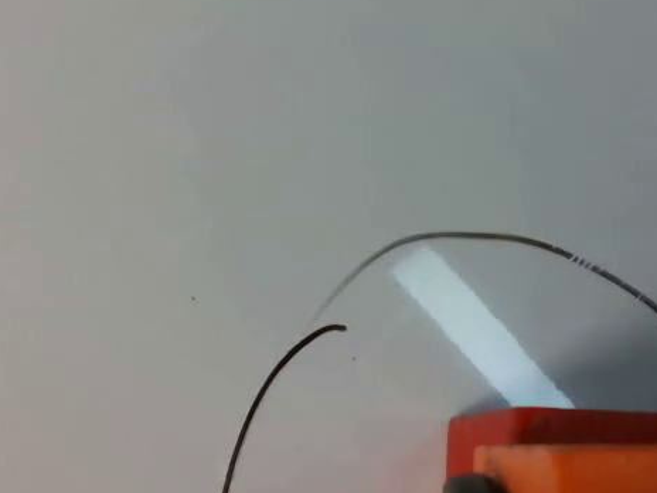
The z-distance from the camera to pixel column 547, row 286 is 202mm.
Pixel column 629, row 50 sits 221mm from the camera.
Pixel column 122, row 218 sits 197mm from the camera.
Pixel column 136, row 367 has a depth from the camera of 189mm.
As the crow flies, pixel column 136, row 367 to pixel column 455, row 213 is 81mm.
